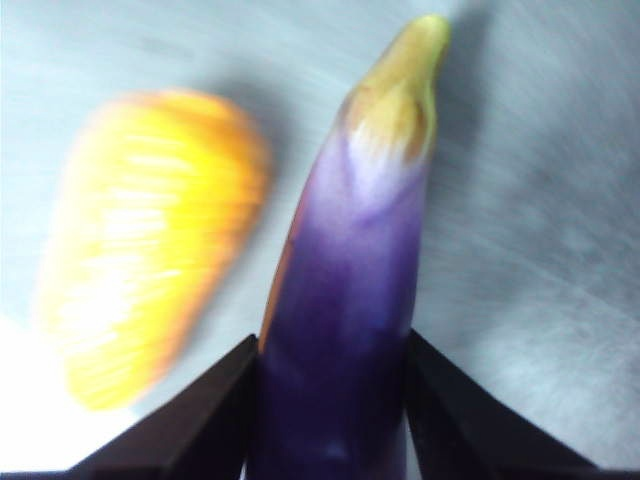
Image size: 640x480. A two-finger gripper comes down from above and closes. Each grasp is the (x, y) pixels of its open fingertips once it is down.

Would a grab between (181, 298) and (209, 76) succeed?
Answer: No

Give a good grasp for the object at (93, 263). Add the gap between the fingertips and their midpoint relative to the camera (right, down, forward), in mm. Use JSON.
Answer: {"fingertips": [[78, 188], [259, 339]], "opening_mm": 89, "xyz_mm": [-59, 9, 167]}

